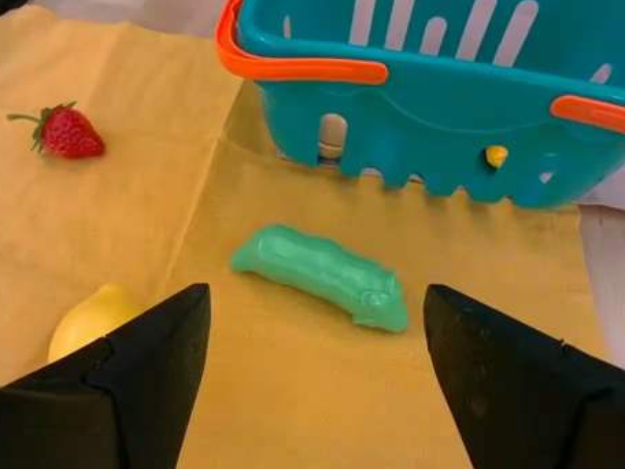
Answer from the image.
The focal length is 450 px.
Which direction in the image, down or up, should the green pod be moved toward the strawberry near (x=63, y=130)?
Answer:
Up.
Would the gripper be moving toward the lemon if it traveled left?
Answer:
Yep.
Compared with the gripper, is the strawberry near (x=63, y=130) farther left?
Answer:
Yep.
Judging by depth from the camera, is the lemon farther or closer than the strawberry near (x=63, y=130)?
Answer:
Closer.
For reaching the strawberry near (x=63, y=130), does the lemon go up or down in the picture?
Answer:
Up.
